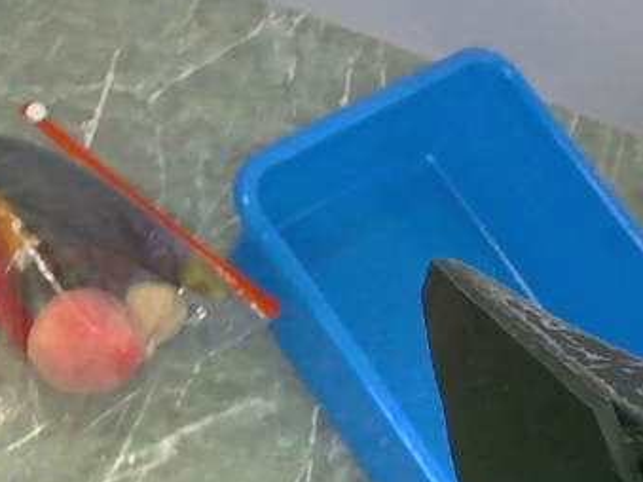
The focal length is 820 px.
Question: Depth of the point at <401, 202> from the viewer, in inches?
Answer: It's about 30.1 in away.

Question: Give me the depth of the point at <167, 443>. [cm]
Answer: Approximately 59.7 cm.

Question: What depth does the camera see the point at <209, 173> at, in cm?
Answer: I'd estimate 69.6 cm.

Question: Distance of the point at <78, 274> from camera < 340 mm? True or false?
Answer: false

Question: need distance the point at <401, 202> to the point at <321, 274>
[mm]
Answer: Straight line: 115 mm.

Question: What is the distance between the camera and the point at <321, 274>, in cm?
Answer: The depth is 70.3 cm.

